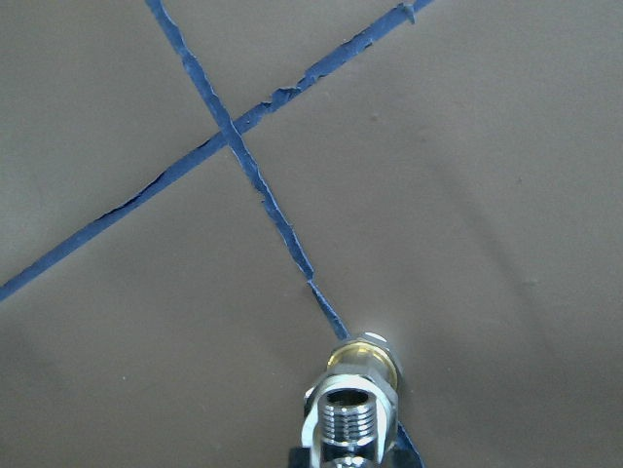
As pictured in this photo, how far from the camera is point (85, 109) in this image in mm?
308

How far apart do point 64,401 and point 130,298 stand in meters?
0.098

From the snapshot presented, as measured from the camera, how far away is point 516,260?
24.7cm

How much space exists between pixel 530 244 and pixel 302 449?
16.0 centimetres

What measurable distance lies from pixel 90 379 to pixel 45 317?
5.7 centimetres

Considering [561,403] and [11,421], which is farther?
[11,421]

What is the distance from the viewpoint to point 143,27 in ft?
0.962

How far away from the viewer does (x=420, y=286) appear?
0.261m

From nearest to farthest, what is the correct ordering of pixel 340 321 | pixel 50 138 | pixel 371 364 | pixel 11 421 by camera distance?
pixel 371 364, pixel 340 321, pixel 50 138, pixel 11 421

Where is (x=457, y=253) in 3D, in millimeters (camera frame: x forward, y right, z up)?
(255, 82, -12)

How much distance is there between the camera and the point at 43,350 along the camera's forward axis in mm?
330

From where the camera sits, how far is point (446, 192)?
25.4cm

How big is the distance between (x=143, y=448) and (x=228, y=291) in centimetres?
13.2

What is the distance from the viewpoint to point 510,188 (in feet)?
0.805

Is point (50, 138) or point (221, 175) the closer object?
point (221, 175)

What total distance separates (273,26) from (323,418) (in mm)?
221

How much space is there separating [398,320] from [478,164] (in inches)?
3.92

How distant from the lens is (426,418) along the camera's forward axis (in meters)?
0.264

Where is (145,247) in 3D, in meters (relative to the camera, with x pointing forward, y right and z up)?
(0.304, -0.113, -0.010)

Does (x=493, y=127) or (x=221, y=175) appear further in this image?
(x=221, y=175)

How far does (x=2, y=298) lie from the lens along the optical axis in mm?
336

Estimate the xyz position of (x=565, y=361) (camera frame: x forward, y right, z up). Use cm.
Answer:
(24.4, 13.7, -7.0)

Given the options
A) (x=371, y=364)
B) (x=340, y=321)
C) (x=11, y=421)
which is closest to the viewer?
(x=371, y=364)
